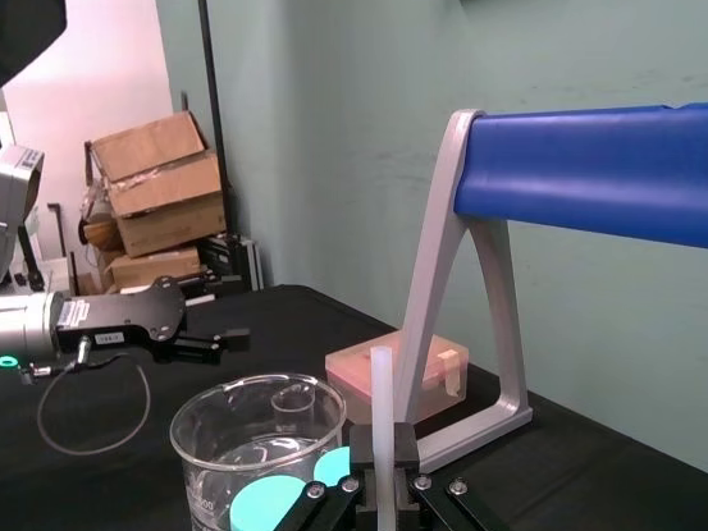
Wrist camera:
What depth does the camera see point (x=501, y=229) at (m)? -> 0.382 m.
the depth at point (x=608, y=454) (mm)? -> 407 mm.
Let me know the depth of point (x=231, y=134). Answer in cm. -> 184.4 cm.
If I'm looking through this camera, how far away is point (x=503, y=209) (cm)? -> 31.9 cm.
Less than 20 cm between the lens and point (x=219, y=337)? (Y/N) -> N.
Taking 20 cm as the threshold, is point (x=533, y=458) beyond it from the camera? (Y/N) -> Y.
